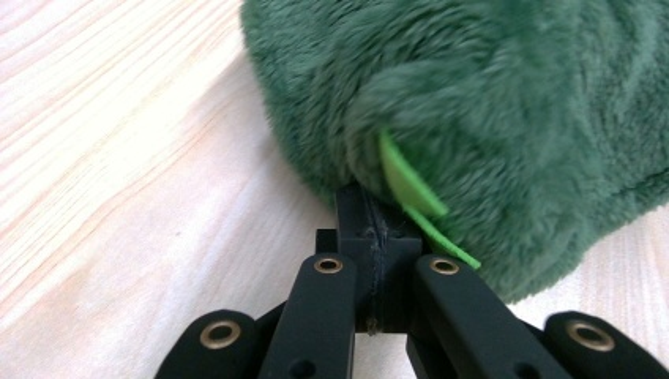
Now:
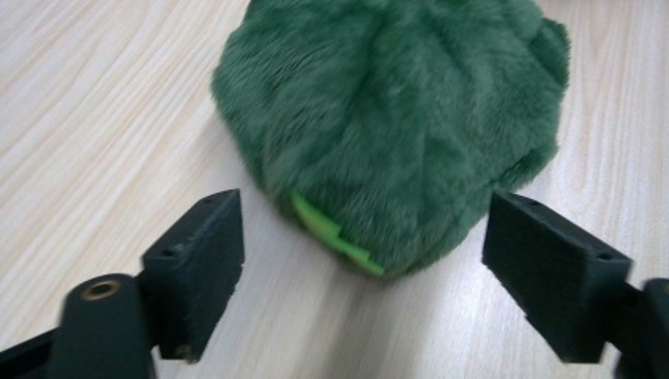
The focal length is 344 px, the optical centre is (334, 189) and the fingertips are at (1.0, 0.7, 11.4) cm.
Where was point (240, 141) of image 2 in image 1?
[271, 91]
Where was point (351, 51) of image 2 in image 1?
out of view
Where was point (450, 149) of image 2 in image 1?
[584, 134]
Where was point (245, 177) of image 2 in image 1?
[267, 146]
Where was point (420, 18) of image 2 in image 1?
out of view
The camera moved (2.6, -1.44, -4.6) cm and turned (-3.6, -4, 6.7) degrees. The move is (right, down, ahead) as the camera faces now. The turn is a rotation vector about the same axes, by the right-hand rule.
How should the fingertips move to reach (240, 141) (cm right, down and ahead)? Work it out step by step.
Match in image 1: (271, 91)
Lens distortion: small
Without the rotation = (271, 91) rotated by (3.6, 4, -6.7) degrees = (282, 75)
Parallax in y = 75 - 141 = -66 px
Pixels from centre = 75 - 189 = -114 px
Depth = (focal length * move down - pixels from centre * move ahead) / parallax = (344 * (-1.44) - (-114) * (-4.6)) / (-66) = (-495.36 - 524.4) / (-66) = -1019.76 / (-66) = 15.5 cm
Right of the camera = (x - centre x) * depth / focal length = (240 - 334) * 15.5 / 344 = -4.2 cm
Down from the camera = (y - centre y) * depth / focal length = (141 - 189) * 15.5 / 344 = -2.2 cm
Offset = (right, down, depth) - fingertips = (-4.2, -2.2, 15.5) - (1.0, 0.7, 11.4) = (-5.2, -2.9, 4.1) cm
Between the fingers? no
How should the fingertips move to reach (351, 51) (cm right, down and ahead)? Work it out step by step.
Match in image 1: out of view, so can't triangulate
Depth ≈ 13.8 cm
Right of the camera = (x - centre x) * depth / focal length = (351 - 334) * 13.8 / 344 = 0.7 cm
Down from the camera = (y - centre y) * depth / focal length = (51 - 189) * 13.8 / 344 = -5.5 cm
Offset = (right, down, depth) - fingertips = (0.7, -5.5, 13.8) - (1.0, 0.7, 11.4) = (-0.3, -6.2, 2.4) cm
Between the fingers? no
